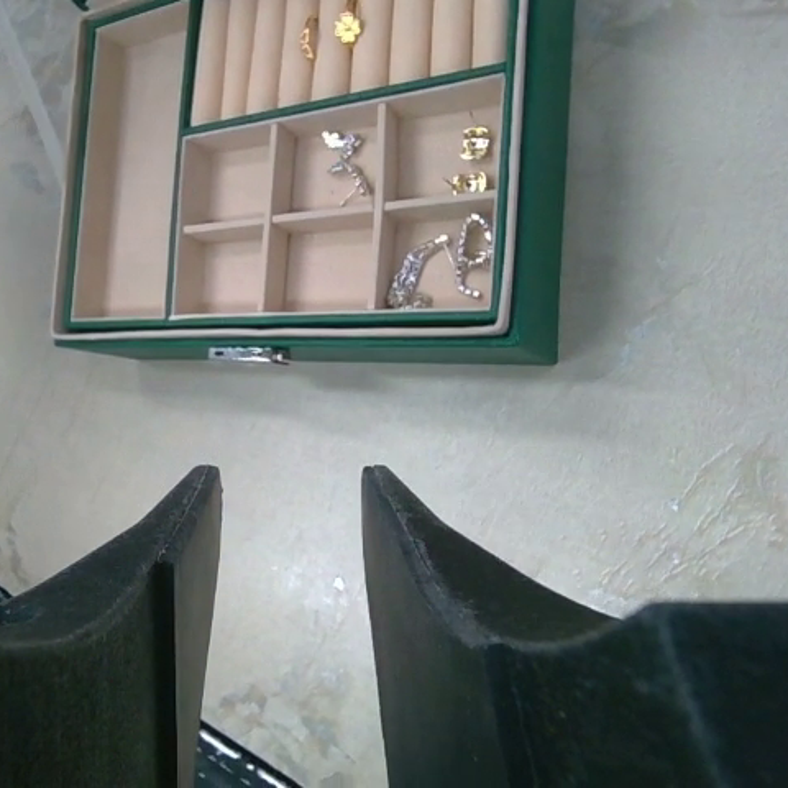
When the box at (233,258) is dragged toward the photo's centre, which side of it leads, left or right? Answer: right
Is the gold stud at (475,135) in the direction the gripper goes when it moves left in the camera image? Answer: no
